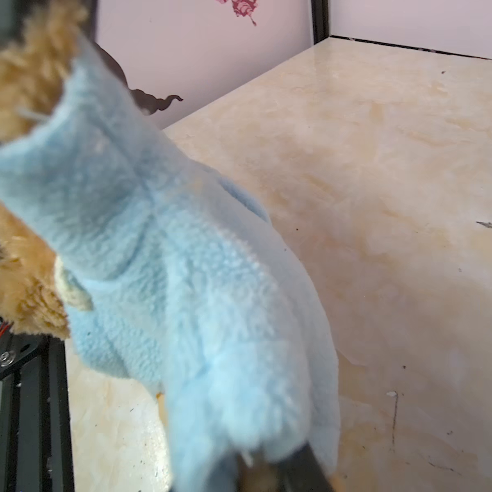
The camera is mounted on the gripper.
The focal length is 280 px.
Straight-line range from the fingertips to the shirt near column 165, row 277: 6 centimeters.
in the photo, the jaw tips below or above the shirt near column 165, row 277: Below.
